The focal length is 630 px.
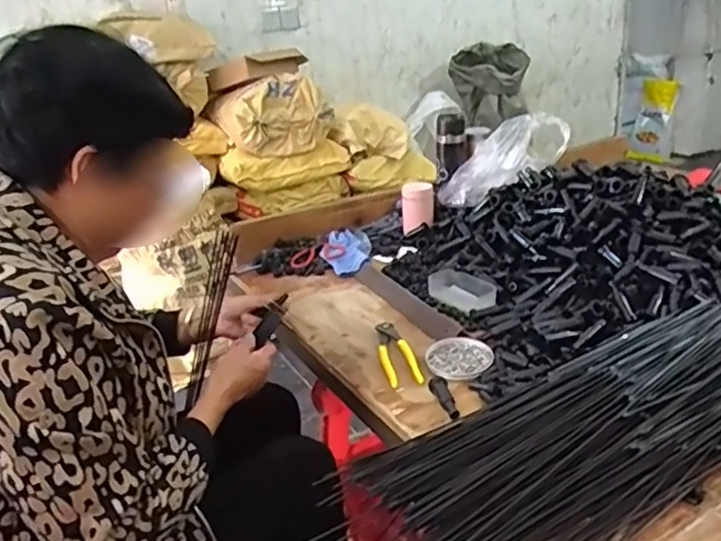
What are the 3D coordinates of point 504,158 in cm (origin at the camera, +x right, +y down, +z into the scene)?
(28.5, -22.2, 123.9)

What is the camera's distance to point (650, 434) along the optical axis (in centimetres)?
63.3

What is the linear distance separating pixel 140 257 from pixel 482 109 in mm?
1565

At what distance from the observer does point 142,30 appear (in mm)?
2246

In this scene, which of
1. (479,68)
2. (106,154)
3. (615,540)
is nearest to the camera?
(615,540)

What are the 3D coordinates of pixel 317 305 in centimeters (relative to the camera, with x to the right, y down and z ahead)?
(-7.2, 6.0, 106.2)

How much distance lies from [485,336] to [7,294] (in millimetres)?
603

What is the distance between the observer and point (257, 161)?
2.21 m

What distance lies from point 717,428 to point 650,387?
0.08 metres

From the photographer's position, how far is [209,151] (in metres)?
2.27

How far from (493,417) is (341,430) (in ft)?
1.93

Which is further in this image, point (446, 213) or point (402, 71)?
point (402, 71)

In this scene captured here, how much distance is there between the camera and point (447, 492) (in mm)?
610

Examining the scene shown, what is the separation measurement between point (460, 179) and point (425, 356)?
1.687 ft

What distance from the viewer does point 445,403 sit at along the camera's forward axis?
767 millimetres

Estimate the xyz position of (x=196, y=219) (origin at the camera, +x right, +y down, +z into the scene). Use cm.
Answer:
(-50.7, -15.9, 194.1)

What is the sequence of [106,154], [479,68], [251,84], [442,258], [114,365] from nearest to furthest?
[114,365] < [106,154] < [442,258] < [251,84] < [479,68]

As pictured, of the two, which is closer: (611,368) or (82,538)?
(82,538)

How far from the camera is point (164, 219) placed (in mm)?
831

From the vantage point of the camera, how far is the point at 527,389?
751 millimetres

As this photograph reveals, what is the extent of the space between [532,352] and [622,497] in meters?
0.27

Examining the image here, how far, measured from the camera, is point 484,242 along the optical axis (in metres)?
1.09
